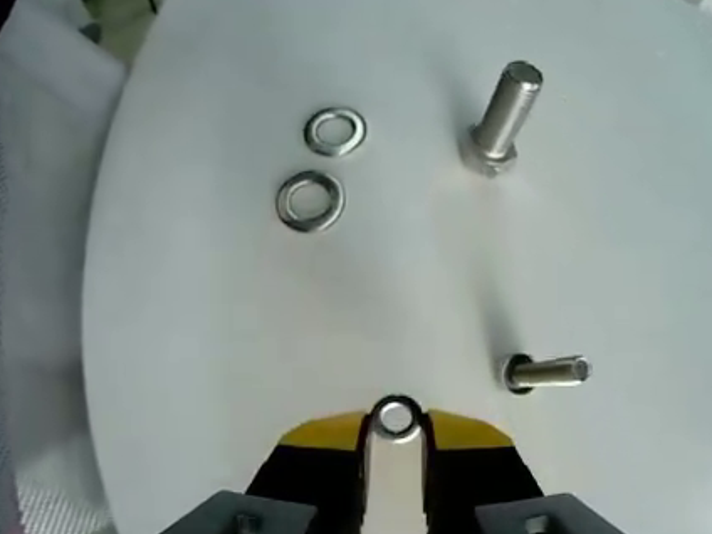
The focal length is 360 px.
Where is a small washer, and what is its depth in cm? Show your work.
Pixel: (336, 115)
Opposite edges: (304, 132), (365, 132)
Size in the image = 365 − 304 = 61 px
Real size ≈ 3.5 cm
Depth = focal length × real size ÷ size in the image = 360 × 3.5 ÷ 61 = 20.7 cm
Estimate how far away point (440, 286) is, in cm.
16.7
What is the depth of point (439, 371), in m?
0.15
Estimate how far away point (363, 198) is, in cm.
18.1
